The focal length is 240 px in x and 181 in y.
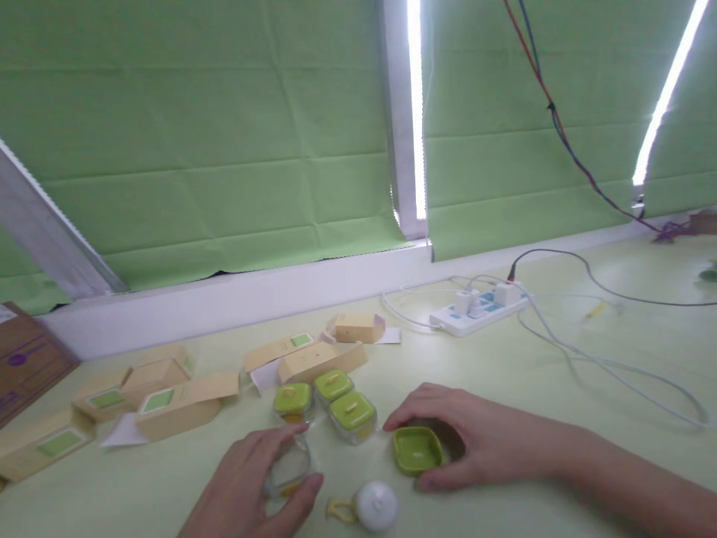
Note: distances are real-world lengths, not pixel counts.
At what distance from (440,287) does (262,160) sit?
57.6 cm

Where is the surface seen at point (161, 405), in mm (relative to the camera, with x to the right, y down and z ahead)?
(-251, 231, 290)

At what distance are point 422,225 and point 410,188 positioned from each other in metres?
0.129

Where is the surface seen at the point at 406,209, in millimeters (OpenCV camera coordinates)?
(124, -207, 655)

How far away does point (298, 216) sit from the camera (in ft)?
1.956

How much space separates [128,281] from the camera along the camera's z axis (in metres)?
0.558

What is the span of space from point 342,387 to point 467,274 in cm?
55.0

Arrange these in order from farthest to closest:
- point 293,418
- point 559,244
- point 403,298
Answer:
point 559,244, point 403,298, point 293,418

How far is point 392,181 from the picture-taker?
63.1cm

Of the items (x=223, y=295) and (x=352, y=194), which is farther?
(x=352, y=194)

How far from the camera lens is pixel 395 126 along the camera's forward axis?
0.561 m

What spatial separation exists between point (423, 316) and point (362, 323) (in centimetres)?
14.0

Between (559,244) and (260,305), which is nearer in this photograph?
(260,305)

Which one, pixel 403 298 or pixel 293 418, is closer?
pixel 293 418

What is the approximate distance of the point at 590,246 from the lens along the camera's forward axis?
831mm

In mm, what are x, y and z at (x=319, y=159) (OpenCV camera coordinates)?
(-91, -331, 557)

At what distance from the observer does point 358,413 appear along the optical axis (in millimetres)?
260

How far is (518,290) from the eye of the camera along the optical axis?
49.8 cm

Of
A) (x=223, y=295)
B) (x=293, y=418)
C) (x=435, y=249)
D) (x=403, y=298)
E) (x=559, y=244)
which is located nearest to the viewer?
(x=293, y=418)

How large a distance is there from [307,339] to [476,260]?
550 millimetres

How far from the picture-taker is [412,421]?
11.02 inches

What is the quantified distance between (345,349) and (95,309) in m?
0.551

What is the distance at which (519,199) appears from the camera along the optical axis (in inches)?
27.34
